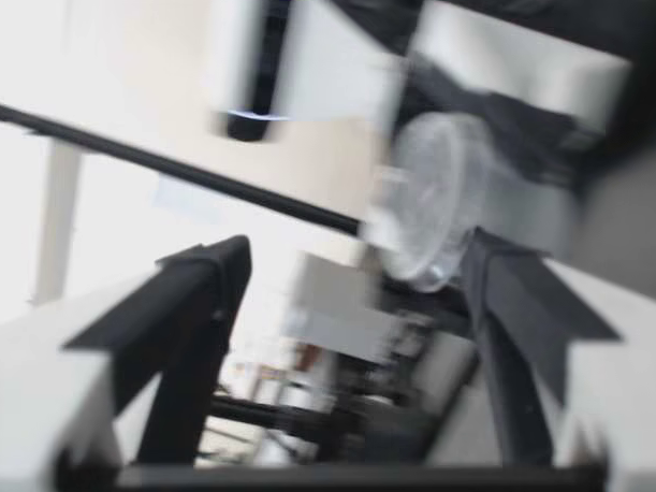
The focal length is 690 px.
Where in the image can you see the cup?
(434,205)

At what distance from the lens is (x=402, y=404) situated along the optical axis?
34.41 inches

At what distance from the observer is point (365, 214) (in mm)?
903

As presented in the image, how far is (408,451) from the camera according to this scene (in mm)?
815

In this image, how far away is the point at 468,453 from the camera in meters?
0.69

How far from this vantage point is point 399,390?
0.90m

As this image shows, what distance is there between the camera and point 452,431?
753mm

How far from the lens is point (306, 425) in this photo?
82.6 centimetres
